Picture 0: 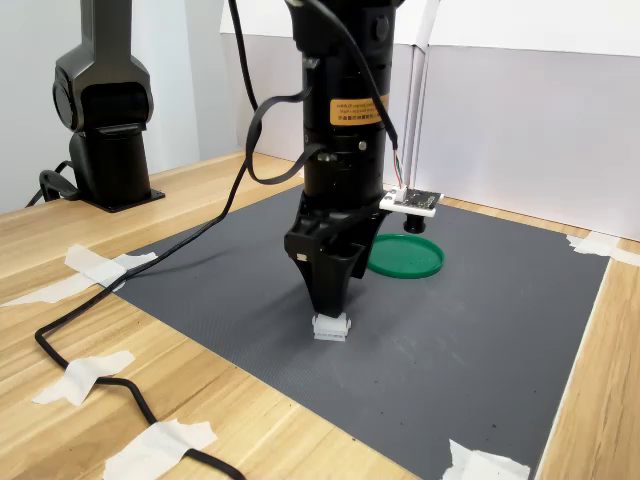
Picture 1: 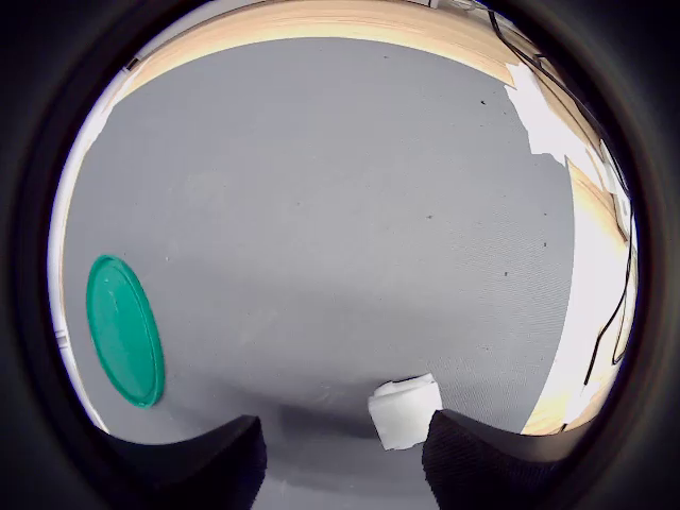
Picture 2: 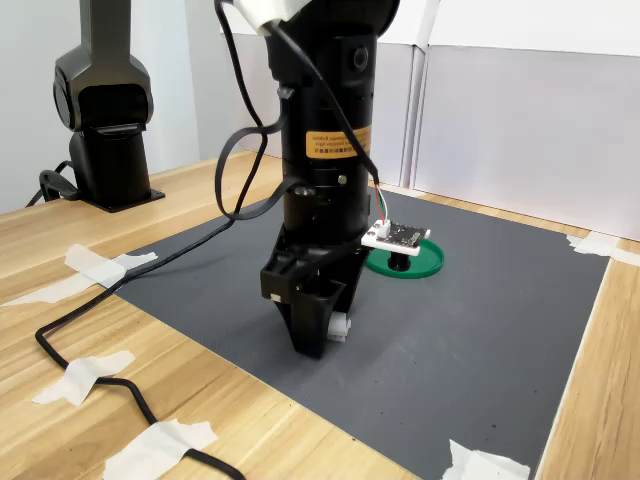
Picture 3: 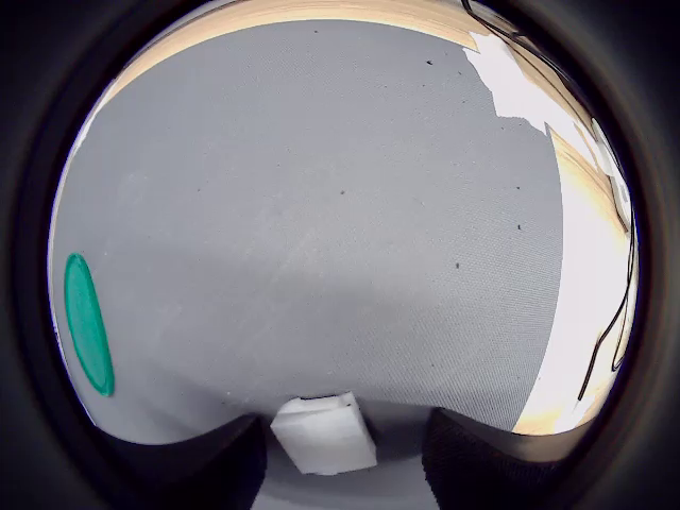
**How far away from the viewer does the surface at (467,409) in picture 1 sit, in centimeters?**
9.5 cm

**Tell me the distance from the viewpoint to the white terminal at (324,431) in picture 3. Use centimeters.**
6.7 cm

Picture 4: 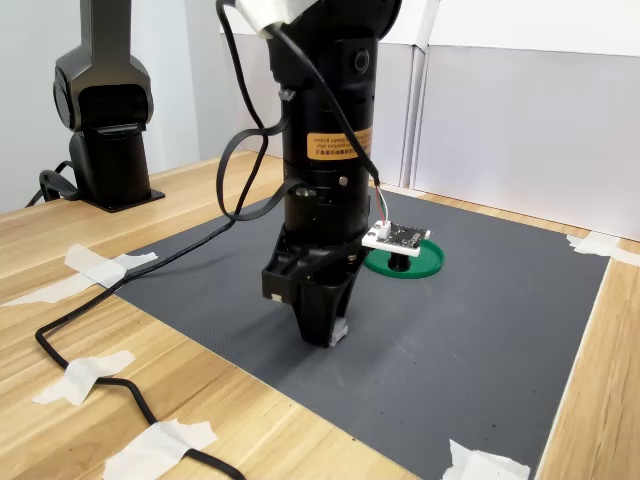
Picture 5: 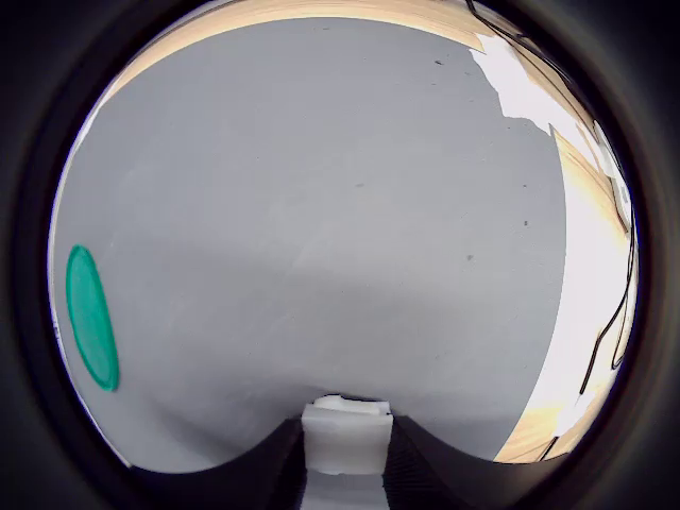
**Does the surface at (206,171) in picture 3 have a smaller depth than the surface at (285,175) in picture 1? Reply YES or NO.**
YES

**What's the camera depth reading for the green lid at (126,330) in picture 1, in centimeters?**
10.0 cm

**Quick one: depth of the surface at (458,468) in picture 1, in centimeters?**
5.0 cm

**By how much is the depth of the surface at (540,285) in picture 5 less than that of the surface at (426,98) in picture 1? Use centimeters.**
2.1 cm

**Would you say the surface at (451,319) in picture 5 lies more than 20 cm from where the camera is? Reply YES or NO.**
NO

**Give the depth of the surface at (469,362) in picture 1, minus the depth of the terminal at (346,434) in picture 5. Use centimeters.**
2.9 cm

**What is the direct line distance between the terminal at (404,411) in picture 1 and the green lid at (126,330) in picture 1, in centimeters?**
13.0 cm

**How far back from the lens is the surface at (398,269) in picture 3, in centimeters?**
7.8 cm

